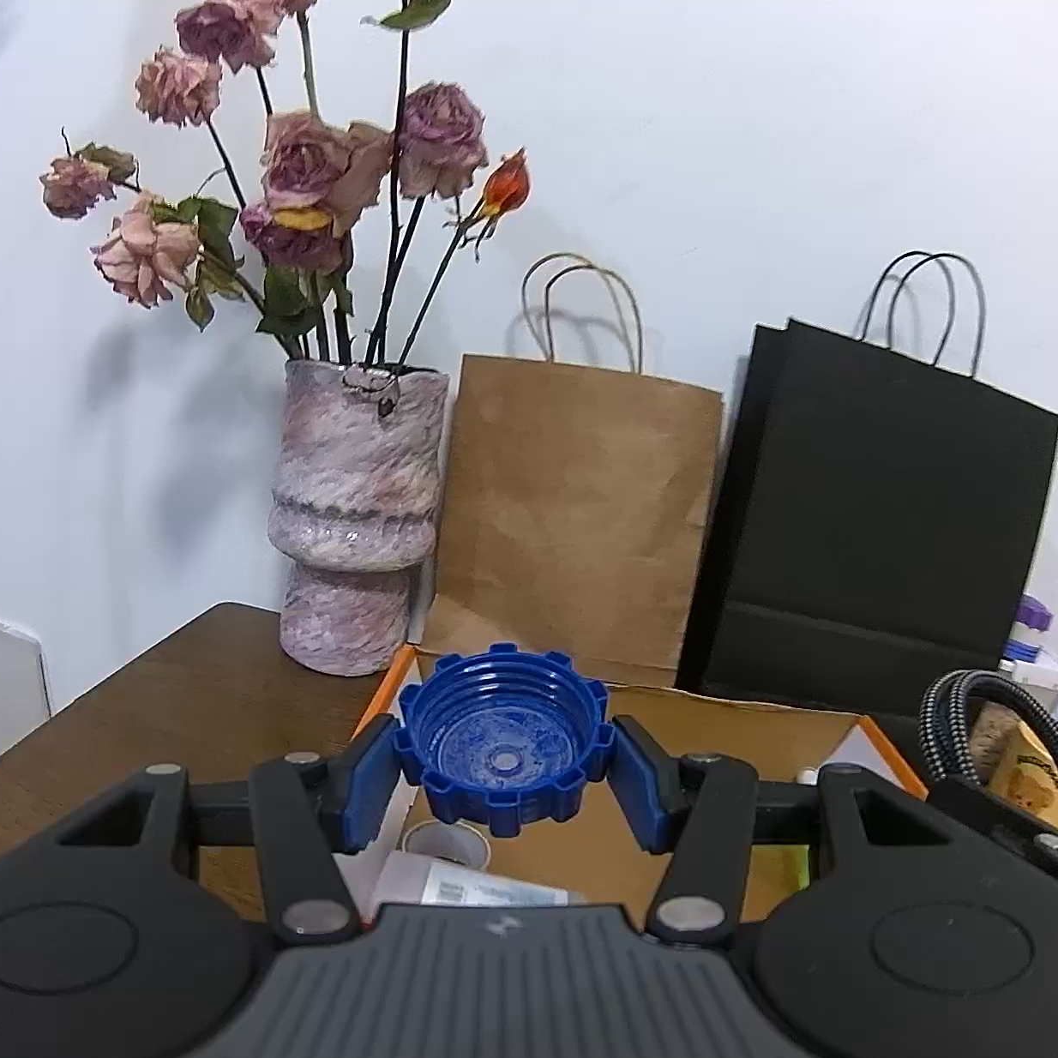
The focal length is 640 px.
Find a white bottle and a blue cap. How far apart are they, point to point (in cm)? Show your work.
White bottle: at (476, 888), depth ≈ 22.5 cm
Blue cap: at (503, 742), depth ≈ 15.4 cm
Gap in the image plane ≈ 8.0 cm
Depth gap = 22.5 - 15.4 = 7.1 cm
Distance = √(gap in the image plane² + depth gap²) = √(8.0² + 7.1²) = 10.7 cm
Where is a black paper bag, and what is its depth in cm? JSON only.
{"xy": [870, 532], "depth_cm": 39.8}
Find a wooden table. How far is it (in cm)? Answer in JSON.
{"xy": [167, 695], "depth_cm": 41.9}
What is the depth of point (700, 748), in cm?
41.8
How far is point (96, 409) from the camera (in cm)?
59.0
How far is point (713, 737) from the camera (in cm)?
41.5
